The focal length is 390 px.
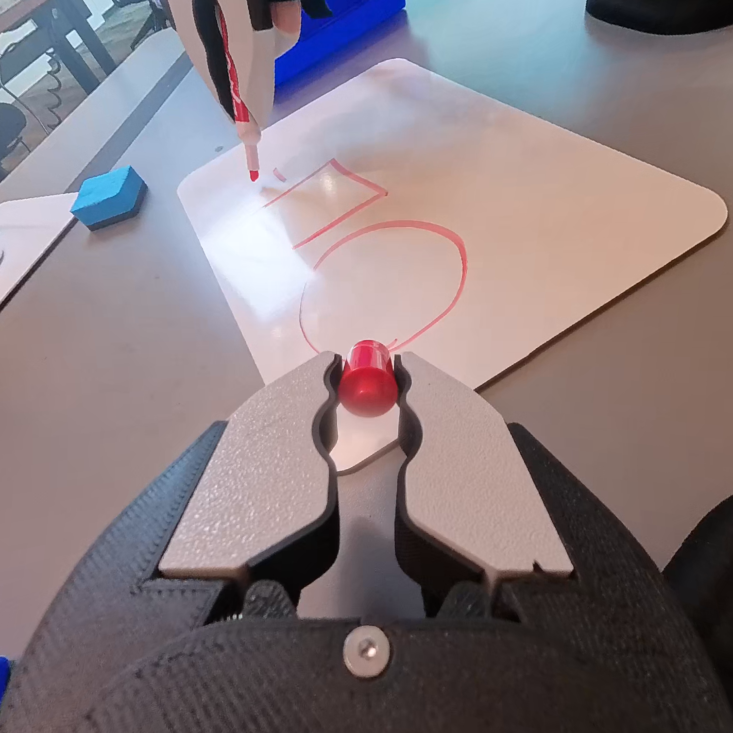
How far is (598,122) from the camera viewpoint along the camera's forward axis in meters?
0.241

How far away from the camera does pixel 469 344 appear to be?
0.181 m

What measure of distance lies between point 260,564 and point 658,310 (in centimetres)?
18.3

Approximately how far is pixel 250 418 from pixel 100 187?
359 mm

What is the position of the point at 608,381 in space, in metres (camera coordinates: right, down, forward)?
(0.097, 0.006, 0.155)

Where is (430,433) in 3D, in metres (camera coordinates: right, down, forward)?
(0.015, 0.016, 0.091)

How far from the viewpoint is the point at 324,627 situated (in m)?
0.051

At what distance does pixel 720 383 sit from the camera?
0.143 m

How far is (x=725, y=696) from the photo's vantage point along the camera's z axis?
90 millimetres

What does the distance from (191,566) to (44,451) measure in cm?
22.2

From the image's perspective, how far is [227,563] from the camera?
63 mm

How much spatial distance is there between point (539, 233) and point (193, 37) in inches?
9.69

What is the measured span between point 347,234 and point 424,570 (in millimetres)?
216

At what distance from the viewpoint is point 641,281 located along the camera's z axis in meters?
0.175

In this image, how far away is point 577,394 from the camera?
15.6cm

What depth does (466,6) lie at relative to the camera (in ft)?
1.265

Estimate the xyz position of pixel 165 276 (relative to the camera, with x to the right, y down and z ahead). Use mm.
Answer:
(-142, -63, 283)

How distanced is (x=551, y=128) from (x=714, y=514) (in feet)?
0.766
